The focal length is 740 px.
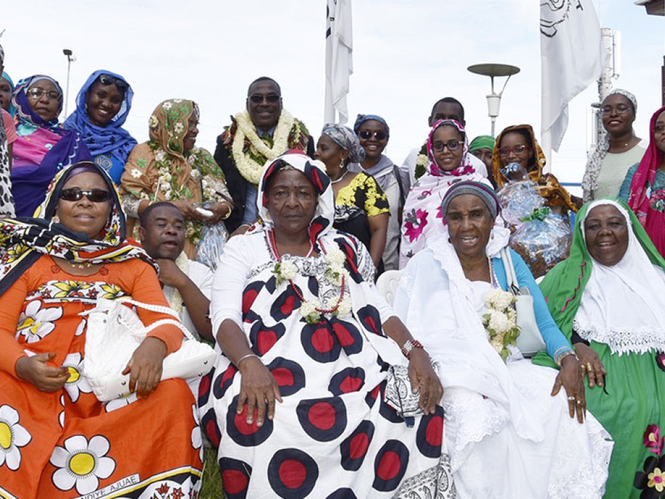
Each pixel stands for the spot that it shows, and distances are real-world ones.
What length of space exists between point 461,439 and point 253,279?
1.30 m

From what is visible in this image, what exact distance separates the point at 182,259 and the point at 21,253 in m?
1.30

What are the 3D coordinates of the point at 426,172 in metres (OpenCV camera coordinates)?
(0.76, -0.62, 6.06)

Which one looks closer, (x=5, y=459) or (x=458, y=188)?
(x=5, y=459)

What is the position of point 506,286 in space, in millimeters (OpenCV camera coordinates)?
(982, 209, 4220)

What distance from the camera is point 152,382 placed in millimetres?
3249

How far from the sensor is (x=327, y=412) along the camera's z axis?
335 centimetres

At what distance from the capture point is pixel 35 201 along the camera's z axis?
4.94 m

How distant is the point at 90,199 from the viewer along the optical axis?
145 inches

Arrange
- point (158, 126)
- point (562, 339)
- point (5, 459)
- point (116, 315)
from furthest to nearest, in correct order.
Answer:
1. point (158, 126)
2. point (562, 339)
3. point (116, 315)
4. point (5, 459)

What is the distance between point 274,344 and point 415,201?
2560 mm

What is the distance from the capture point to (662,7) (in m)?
18.7

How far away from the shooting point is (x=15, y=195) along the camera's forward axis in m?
4.88

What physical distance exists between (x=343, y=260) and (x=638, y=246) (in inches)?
72.7

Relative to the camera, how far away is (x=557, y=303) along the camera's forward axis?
4374 millimetres

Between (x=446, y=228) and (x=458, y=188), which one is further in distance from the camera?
(x=446, y=228)

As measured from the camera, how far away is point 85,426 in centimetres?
313

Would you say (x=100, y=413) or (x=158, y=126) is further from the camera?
(x=158, y=126)

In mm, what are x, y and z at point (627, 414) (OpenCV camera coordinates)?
(1519, 851, 3877)

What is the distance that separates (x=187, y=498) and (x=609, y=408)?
2.18 metres

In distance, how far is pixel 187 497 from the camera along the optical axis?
321cm

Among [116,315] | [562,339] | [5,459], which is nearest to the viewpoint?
[5,459]

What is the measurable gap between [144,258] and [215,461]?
148 cm
